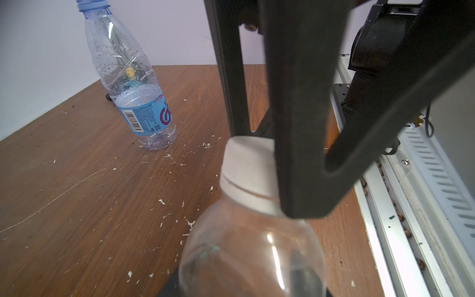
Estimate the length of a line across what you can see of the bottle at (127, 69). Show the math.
Real size: about 6.8 cm
Edge pixels: (102, 83), (148, 59)
Size in the image = sqrt((148 - 102)^2 + (83 - 59)^2) = 52 px
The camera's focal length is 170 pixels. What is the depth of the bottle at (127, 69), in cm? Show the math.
Depth = focal length * real size / size in the image = 170 * 6.8 / 52 = 22.2 cm
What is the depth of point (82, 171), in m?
0.285
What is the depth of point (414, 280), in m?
0.161
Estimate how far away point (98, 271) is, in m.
0.183
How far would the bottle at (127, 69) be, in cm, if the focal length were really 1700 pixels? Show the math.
Depth = focal length * real size / size in the image = 1700 * 6.8 / 52 = 222.3 cm
